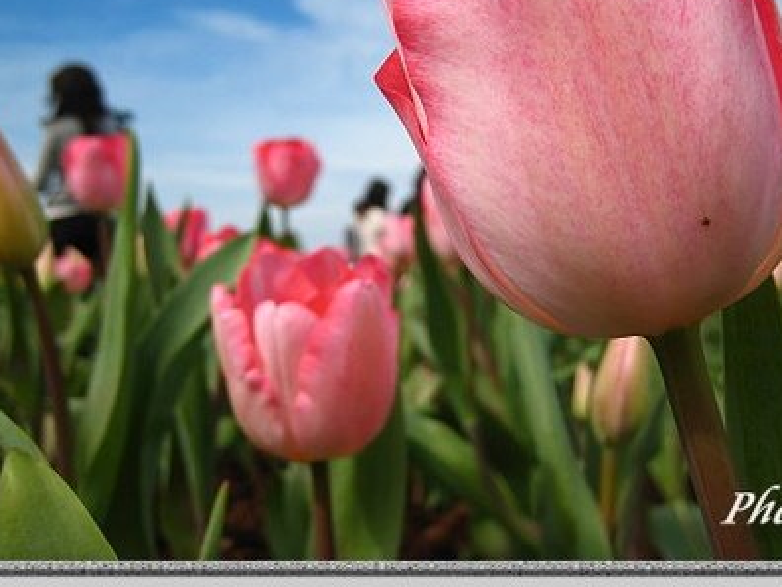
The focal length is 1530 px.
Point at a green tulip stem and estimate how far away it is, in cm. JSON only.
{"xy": [702, 439], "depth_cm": 22.0}
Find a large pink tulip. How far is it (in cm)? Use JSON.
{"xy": [597, 72], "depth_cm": 20.7}
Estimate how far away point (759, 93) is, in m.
0.207
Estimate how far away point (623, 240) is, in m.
0.208
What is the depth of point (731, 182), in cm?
20.7
